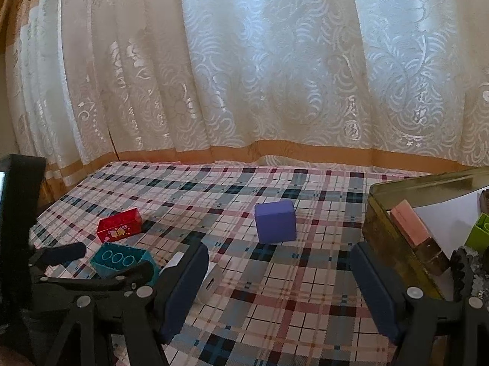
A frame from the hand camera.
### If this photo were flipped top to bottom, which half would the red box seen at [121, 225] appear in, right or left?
left

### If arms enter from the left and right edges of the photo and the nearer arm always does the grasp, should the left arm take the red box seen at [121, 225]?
yes

